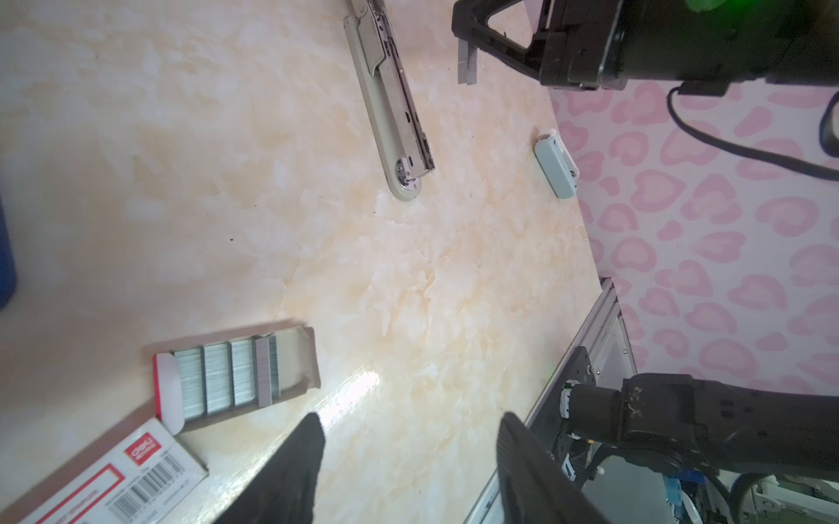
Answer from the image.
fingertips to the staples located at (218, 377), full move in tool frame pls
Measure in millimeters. Left: 106 mm, down: 42 mm, forward: 61 mm
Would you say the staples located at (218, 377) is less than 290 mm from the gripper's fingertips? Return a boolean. True
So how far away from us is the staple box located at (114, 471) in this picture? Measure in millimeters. 130 mm
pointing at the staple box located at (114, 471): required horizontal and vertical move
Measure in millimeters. Left: 130 mm, down: 49 mm
